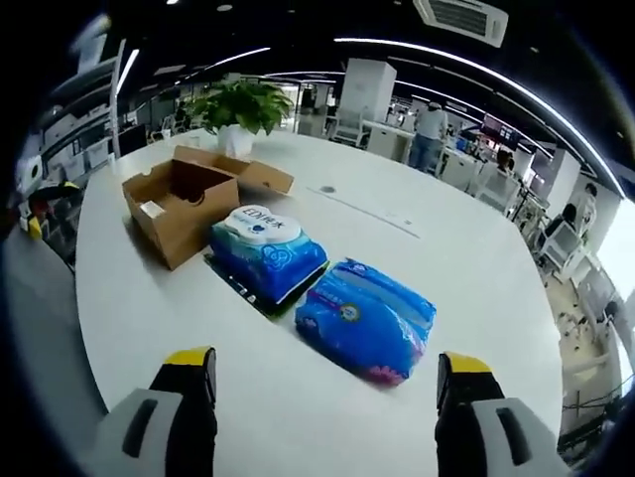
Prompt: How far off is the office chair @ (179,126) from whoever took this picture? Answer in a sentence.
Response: Relative to the camera, the office chair @ (179,126) sits at a depth of 4081 millimeters.

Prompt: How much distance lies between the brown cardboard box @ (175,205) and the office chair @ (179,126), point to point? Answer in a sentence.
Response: The actual distance between the brown cardboard box @ (175,205) and the office chair @ (179,126) is close to 6526 millimeters.

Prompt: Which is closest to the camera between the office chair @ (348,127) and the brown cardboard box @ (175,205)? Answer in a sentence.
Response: Checking the office chair @ (348,127) against the brown cardboard box @ (175,205), the one with less depth is the brown cardboard box.

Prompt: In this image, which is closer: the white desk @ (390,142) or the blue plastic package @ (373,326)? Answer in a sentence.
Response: Depth-wise, of the white desk @ (390,142) and the blue plastic package @ (373,326), the nearer is the blue plastic package.

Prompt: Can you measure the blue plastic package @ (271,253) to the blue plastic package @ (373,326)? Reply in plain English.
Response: Straight-line distance, the blue plastic package @ (271,253) to the blue plastic package @ (373,326): 129 millimeters.

